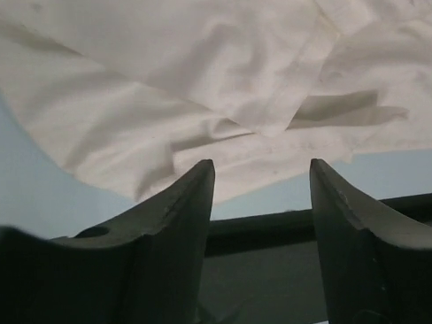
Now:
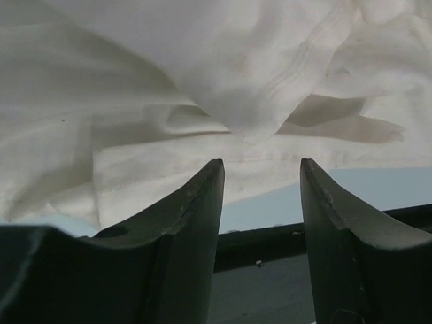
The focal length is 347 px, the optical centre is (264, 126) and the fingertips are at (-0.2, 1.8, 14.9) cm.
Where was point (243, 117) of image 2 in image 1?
[260, 121]
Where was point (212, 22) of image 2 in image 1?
[219, 64]
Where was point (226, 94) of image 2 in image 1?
[243, 107]
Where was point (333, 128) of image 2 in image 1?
[341, 119]
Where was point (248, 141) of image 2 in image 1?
[270, 137]
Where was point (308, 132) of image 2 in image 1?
[318, 124]
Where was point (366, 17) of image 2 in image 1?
[341, 31]
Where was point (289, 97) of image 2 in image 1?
[291, 102]
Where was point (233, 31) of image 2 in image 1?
[235, 66]
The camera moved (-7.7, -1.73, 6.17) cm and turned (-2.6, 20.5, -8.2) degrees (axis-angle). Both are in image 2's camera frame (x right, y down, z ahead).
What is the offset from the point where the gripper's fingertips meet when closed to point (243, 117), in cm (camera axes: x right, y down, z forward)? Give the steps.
Match in image 1: (260, 121)
Lens distortion: small
Corrected for the turn = (260, 121) rotated by (2.6, -20.5, 8.2) degrees = (132, 94)
Shift in x = 132 - 243 = -111 px
Pixels from centre = 132 - 264 = -132 px
Depth = (focal length · move right - pixels from centre · move ahead) / shift = (347 · (-7.7) - (-132) · 6.17) / (-111) = (-2671.9 - (-814.44)) / (-111) = -1857.46 / (-111) = 16.7 cm
Right of the camera = (x - centre x) · depth / focal length = (243 - 264) · 16.7 / 347 = -1.0 cm
Down from the camera = (y - centre y) · depth / focal length = (117 - 126) · 16.7 / 347 = -0.4 cm
Offset = (right, down, depth) - fingertips = (-1.0, -0.4, 16.7) - (-0.2, 1.8, 14.9) = (-0.8, -2.2, 1.8) cm
Between the fingers? no
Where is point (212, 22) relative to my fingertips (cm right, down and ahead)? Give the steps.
Match in image 1: (219, 64)
Lens distortion: small
Corrected for the turn = (219, 64) rotated by (2.6, -20.5, 8.2) degrees = (92, 23)
Shift in x = 92 - 212 = -120 px
Pixels from centre = 92 - 264 = -172 px
Depth = (focal length · move right - pixels from centre · move ahead) / shift = (347 · (-7.7) - (-172) · 6.17) / (-120) = (-2671.9 - (-1061.24)) / (-120) = -1610.66 / (-120) = 13.4 cm
Right of the camera = (x - centre x) · depth / focal length = (212 - 264) · 13.4 / 347 = -2.0 cm
Down from the camera = (y - centre y) · depth / focal length = (22 - 126) · 13.4 / 347 = -4.0 cm
Offset = (right, down, depth) - fingertips = (-2.0, -4.0, 13.4) - (-0.2, 1.8, 14.9) = (-1.8, -5.8, -1.5) cm
Between the fingers? no
